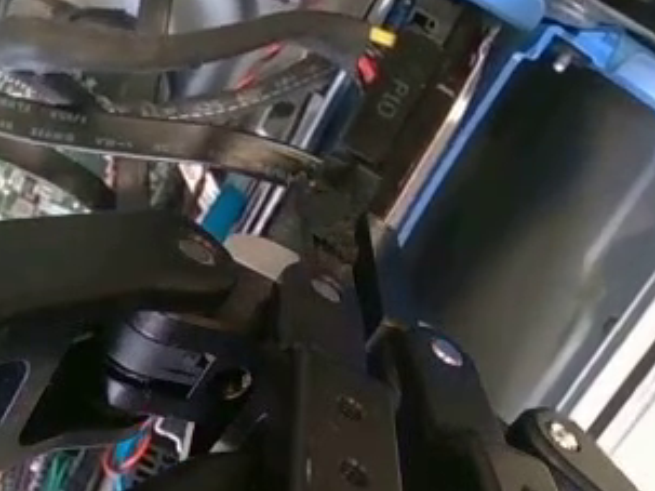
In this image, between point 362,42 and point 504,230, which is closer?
point 362,42

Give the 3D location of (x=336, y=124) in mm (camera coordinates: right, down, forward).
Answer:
(2, -22, 160)

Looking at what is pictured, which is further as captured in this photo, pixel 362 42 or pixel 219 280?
pixel 362 42

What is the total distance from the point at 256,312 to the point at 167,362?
0.014 metres

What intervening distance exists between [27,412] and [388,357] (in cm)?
4.9

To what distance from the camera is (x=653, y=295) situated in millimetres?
157

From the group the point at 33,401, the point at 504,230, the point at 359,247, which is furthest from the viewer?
the point at 504,230

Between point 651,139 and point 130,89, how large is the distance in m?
0.161

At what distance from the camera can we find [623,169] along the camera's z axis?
0.199 metres

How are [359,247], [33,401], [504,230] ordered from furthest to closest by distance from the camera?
1. [504,230]
2. [359,247]
3. [33,401]

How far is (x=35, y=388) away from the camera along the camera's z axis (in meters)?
0.094

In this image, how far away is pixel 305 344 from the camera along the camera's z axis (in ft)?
0.342

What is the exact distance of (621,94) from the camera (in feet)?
0.715

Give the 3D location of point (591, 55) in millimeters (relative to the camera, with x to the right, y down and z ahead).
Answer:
(52, -38, 173)

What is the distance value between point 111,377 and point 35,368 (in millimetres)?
14

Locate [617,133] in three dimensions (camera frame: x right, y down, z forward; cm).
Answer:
(7.0, -2.7, 21.0)

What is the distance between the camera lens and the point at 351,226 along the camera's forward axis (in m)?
0.149

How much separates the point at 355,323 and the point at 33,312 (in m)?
0.047

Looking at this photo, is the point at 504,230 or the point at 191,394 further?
the point at 504,230

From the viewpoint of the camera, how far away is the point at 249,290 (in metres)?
0.117

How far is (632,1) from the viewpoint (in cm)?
14.6

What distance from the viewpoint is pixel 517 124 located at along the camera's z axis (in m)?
0.246

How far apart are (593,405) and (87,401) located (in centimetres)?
9.8
